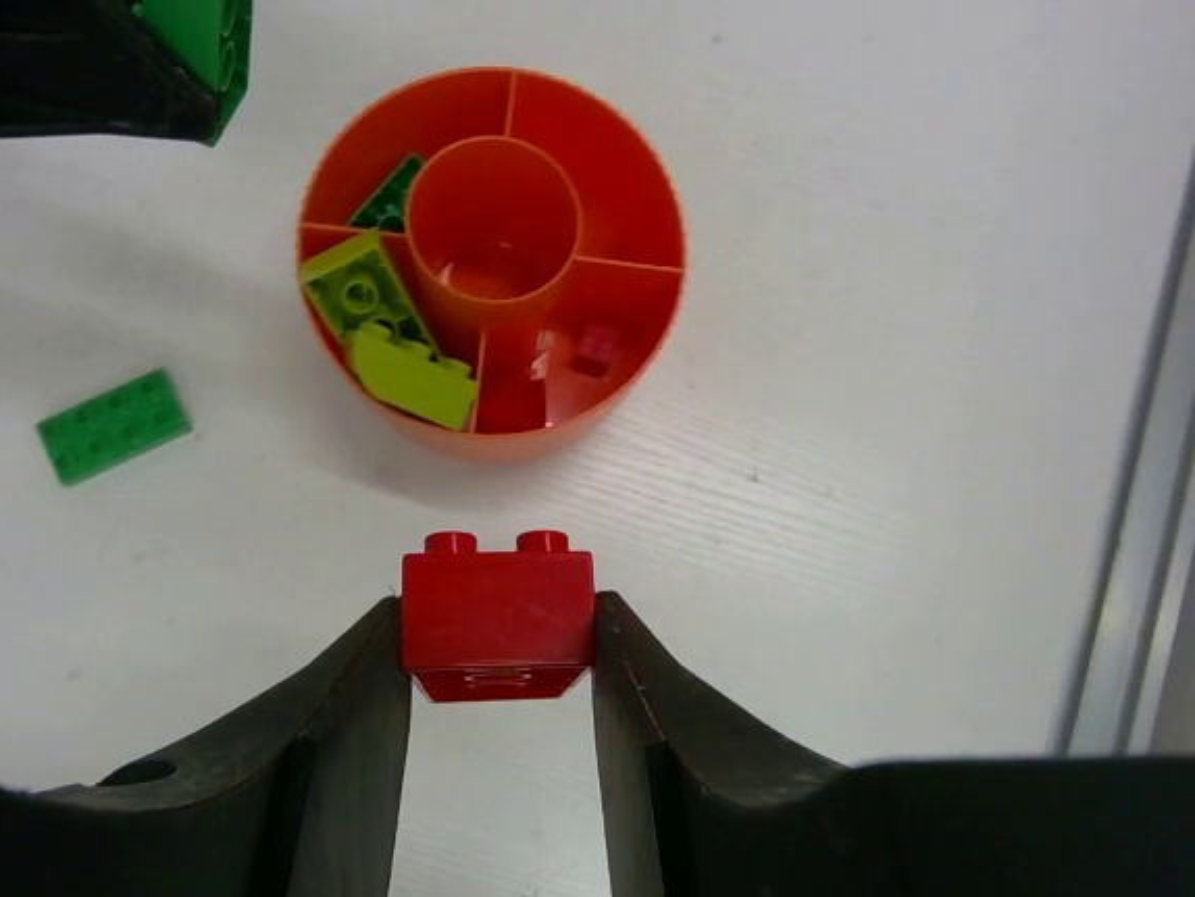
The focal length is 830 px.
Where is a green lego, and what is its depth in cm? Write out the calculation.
Pixel: (96, 436)
Edges: (48, 456), (178, 399)
Span in the image = sqrt((178 - 48)**2 + (456 - 399)**2) = 142 px
Real span ~ 6.5 cm
Distance from the camera = focal length * real span / span in the image = 830 * 6.5 / 142 = 38.0 cm
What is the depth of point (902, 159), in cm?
42.7
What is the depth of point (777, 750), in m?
0.078
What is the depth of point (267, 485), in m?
0.392
